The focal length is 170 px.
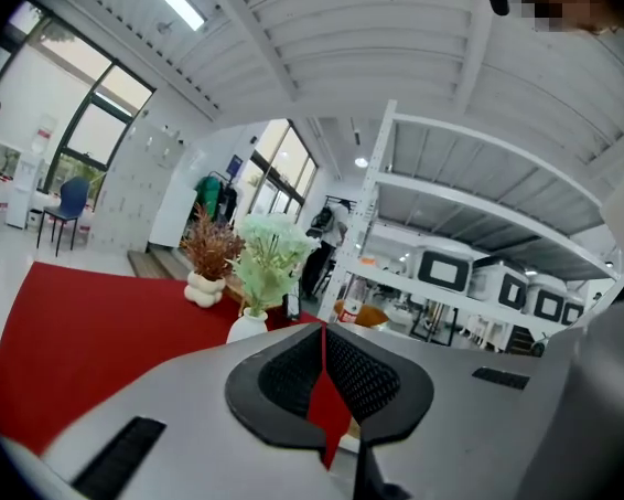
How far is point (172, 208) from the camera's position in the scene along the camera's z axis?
6.908 feet

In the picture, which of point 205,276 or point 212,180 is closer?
point 205,276

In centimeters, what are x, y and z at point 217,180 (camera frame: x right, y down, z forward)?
(-182.0, -131.3, 282.9)

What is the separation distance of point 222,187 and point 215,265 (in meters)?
3.178

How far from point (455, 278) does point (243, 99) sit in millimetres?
3377

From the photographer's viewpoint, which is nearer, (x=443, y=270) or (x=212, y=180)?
(x=443, y=270)

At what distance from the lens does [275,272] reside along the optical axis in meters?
0.239

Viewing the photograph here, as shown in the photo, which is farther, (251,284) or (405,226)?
(405,226)

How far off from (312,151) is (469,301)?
645.6cm

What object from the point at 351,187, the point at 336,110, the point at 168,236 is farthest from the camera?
the point at 351,187

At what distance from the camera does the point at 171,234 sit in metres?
2.183

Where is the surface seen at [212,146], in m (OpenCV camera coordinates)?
(-1.940, -1.962, 2.622)

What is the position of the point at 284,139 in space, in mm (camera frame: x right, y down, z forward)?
(-856, -3352, 4475)

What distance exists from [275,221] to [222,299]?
0.395 metres

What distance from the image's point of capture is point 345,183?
241.02 inches

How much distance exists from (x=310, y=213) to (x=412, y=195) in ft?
17.351

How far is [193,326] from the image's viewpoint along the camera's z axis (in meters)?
0.311

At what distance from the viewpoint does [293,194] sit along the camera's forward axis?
18.451ft

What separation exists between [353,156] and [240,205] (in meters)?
4.132

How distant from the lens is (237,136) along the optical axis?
2998 mm

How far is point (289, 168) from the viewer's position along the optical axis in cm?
508.4

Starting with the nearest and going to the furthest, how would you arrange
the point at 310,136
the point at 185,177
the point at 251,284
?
the point at 251,284 < the point at 185,177 < the point at 310,136

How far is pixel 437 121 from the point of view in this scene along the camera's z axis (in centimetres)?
59.6
